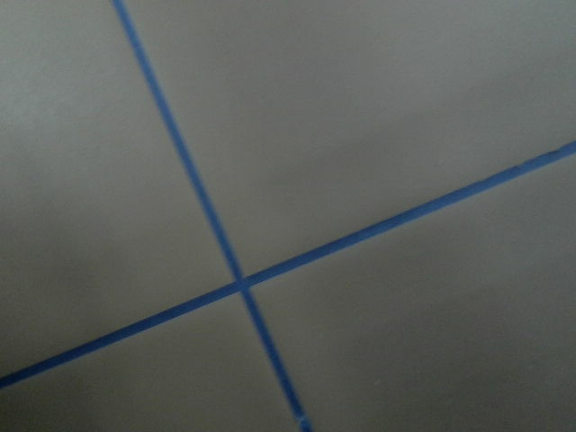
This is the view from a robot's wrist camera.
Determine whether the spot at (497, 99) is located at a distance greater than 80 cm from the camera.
No.
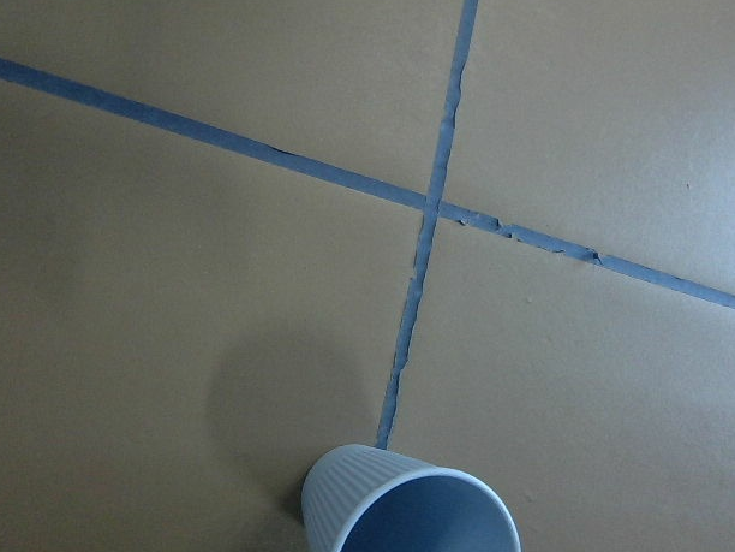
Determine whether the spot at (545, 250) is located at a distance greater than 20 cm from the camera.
Yes.
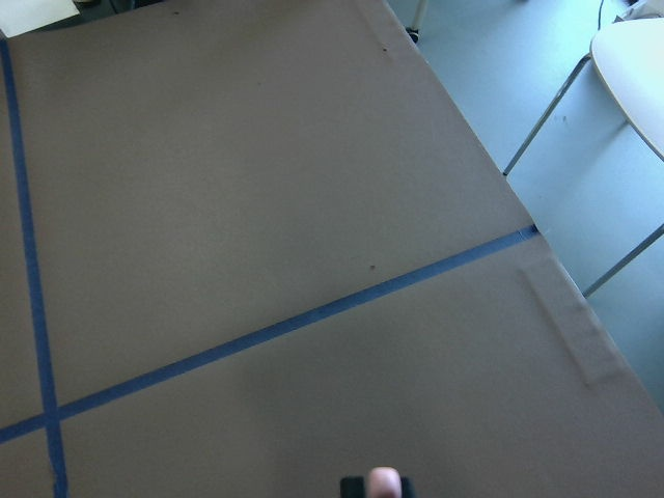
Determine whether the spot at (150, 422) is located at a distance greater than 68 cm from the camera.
No.
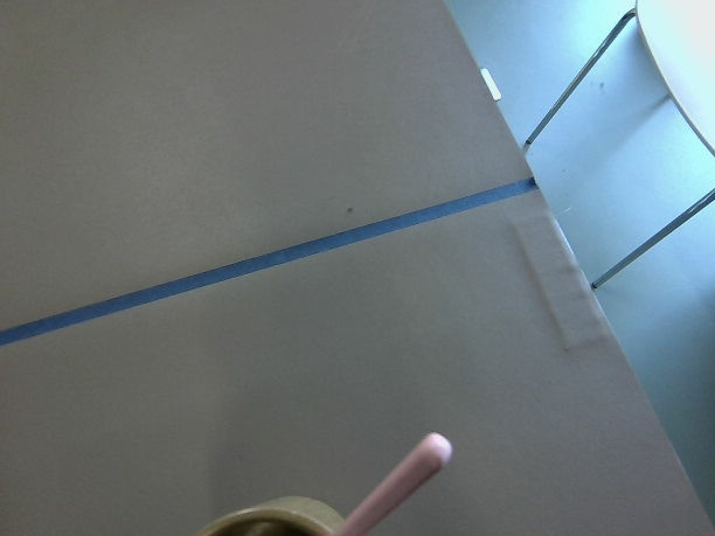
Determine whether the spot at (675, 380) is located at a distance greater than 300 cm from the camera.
No.
